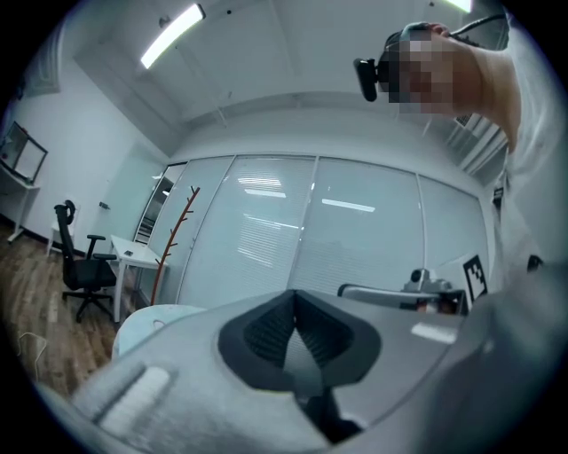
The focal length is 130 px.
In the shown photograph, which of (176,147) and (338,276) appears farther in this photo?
(176,147)

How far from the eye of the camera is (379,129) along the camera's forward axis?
4.089 feet

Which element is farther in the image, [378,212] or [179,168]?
[179,168]

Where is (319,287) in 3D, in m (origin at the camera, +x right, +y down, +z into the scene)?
(0.246, 0.456, 0.939)

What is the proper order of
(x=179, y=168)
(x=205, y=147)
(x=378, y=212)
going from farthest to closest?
1. (x=179, y=168)
2. (x=205, y=147)
3. (x=378, y=212)

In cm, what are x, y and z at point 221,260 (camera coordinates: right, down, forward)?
(-61.5, 31.7, 118.3)

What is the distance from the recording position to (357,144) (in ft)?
4.049

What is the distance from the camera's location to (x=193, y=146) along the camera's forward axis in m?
2.067

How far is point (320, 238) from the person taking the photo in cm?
105.9

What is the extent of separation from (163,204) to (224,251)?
1638mm

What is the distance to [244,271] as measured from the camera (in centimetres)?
109.9

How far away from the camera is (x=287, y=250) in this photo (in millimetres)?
1085

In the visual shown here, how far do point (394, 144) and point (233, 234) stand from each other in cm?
203.2

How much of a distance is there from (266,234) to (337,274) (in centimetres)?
66.9

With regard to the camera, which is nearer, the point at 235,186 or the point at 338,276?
the point at 338,276

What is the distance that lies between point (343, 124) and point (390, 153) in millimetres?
700

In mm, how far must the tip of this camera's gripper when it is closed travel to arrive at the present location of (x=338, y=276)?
964

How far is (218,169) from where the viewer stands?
162.3cm

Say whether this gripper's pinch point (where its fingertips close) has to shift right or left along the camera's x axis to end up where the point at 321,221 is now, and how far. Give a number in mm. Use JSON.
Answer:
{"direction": "right", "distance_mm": 290}

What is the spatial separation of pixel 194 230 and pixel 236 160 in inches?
40.57

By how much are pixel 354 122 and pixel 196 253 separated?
244.7cm

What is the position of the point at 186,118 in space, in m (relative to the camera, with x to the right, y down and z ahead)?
(-2.142, -2.351, 2.010)

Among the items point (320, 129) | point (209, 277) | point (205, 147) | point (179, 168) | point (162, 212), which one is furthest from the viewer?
point (179, 168)

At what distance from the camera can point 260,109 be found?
6.060ft

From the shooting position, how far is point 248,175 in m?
1.453

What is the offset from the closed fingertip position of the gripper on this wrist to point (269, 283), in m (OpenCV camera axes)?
(-0.143, 0.401, 0.917)

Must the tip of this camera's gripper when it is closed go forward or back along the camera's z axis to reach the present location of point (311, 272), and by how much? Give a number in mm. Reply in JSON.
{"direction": "forward", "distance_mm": 879}
